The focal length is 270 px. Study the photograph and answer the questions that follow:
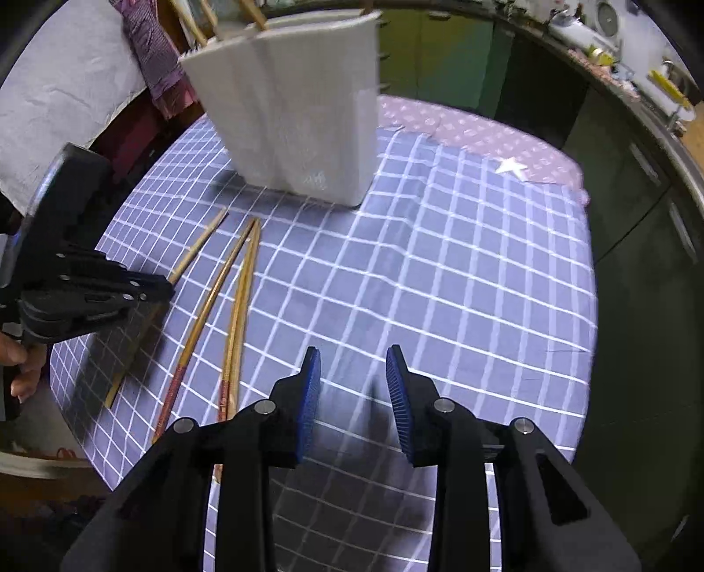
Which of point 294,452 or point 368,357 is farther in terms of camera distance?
point 368,357

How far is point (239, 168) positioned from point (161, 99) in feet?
3.827

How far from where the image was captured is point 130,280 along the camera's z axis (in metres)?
0.162

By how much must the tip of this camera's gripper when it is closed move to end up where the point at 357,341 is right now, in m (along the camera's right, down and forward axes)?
(0.004, -0.002, 0.055)

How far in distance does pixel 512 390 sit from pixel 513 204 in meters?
0.173

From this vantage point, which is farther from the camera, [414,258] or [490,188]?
[490,188]

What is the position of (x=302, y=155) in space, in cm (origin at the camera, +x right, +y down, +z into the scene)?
(-3.6, -10.3, 18.8)

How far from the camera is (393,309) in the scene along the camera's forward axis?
7.52 inches

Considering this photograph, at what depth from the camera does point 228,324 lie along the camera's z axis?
197 millimetres

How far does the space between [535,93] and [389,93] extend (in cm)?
93.5

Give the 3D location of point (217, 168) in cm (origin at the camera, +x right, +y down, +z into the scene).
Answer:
(-16.1, -14.9, 27.8)

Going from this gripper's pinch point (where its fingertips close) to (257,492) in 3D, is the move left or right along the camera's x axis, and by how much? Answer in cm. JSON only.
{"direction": "left", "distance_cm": 2.2}

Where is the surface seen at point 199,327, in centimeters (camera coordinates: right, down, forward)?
(-12.3, 3.0, 19.7)

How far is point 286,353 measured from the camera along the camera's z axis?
0.607ft

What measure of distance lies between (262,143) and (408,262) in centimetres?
15.2

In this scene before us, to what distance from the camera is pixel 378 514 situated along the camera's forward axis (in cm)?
13.5

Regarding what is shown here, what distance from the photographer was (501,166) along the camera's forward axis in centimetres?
24.2

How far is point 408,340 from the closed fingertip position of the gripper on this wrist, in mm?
65

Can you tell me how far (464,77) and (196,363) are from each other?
177.7 centimetres

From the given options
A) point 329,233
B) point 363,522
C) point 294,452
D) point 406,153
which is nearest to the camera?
point 294,452

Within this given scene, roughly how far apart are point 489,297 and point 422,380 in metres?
0.127

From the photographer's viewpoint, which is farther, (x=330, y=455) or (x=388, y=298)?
(x=388, y=298)

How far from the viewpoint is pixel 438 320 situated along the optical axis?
185mm

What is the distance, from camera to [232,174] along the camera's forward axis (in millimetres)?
270

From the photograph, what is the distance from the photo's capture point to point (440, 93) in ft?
4.137

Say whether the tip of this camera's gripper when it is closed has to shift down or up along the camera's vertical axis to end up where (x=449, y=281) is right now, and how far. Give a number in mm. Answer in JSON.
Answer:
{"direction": "up", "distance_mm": 43}

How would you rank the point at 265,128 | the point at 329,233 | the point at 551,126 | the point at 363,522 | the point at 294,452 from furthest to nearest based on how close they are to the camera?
the point at 551,126 → the point at 329,233 → the point at 265,128 → the point at 363,522 → the point at 294,452
